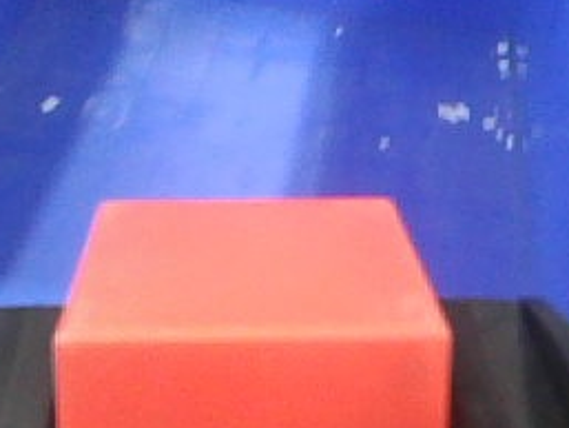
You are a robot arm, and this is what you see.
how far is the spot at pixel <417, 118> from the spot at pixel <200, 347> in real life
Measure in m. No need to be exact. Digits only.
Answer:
0.54
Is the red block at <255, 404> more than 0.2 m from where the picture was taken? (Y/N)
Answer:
N
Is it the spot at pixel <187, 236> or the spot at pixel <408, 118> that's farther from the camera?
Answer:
spot at pixel <408, 118>
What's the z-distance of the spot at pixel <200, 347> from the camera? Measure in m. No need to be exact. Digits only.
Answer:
0.09
